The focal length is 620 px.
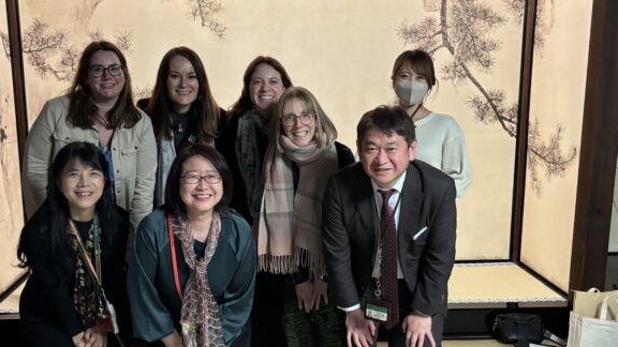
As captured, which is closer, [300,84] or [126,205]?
[126,205]

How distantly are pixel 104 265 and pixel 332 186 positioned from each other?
0.86 m

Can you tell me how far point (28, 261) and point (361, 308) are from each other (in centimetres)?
121

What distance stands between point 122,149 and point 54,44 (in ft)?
4.54

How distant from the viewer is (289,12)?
3.55 meters

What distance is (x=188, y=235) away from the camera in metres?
2.05

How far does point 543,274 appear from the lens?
3.61m

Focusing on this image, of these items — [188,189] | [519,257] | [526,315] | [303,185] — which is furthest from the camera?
[519,257]

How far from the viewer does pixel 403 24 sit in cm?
361

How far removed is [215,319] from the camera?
2075 mm

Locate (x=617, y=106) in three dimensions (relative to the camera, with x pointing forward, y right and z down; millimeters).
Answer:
(3041, 1462, -316)

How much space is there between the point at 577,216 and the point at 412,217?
1422 mm

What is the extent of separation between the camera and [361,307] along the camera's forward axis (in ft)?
7.48

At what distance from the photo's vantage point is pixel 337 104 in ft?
12.1

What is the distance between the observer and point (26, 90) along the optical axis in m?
3.48

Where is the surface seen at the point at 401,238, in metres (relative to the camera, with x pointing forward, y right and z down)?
(2.21, 0.33, 0.23)

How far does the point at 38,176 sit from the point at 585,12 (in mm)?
2645

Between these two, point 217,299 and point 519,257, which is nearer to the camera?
point 217,299

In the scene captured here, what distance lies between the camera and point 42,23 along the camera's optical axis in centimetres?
340

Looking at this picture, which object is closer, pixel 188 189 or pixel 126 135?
pixel 188 189

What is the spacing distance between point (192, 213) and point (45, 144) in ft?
2.49

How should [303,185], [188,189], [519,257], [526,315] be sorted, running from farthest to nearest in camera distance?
1. [519,257]
2. [526,315]
3. [303,185]
4. [188,189]

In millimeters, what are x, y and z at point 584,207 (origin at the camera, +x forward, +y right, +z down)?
(3156, 1366, 170)
